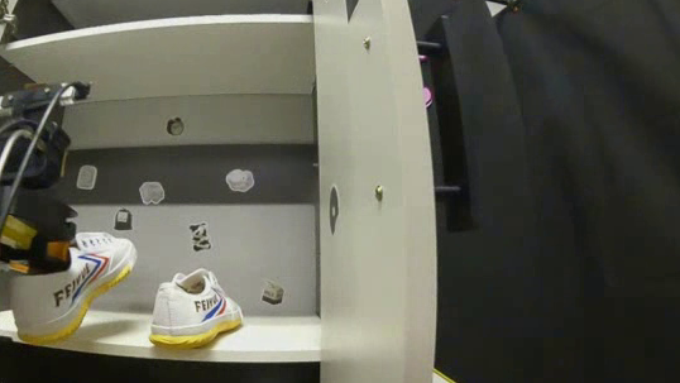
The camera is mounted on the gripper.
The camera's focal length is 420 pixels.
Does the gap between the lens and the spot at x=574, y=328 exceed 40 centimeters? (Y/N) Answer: Y
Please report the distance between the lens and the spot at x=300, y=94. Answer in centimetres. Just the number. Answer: 76
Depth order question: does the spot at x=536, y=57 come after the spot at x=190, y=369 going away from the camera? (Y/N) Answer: Y
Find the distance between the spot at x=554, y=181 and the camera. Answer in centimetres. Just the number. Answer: 93
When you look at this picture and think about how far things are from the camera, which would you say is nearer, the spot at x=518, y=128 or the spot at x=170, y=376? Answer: spot at x=170, y=376
